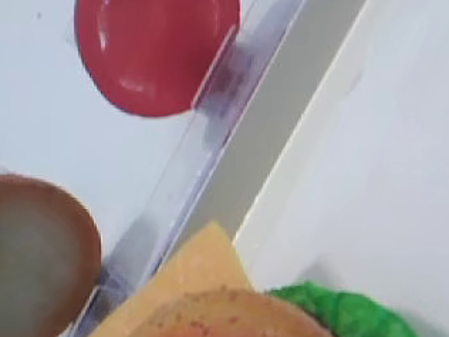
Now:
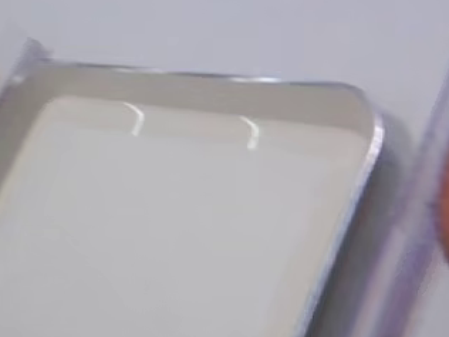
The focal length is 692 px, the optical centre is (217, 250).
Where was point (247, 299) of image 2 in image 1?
out of view
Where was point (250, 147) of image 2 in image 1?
out of view
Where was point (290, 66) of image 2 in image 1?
out of view
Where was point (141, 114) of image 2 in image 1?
out of view
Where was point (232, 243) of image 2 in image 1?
out of view
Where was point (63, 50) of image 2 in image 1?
out of view
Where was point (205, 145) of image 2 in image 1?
out of view
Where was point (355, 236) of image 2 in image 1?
out of view
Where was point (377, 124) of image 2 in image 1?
out of view
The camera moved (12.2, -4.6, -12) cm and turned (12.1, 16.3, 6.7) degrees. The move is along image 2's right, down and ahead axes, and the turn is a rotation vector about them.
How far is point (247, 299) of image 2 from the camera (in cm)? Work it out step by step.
In image 1: out of view, so can't triangulate
Depth ≈ 32.3 cm
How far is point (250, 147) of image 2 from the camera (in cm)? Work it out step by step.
In image 1: out of view, so can't triangulate
Depth ≈ 35.5 cm
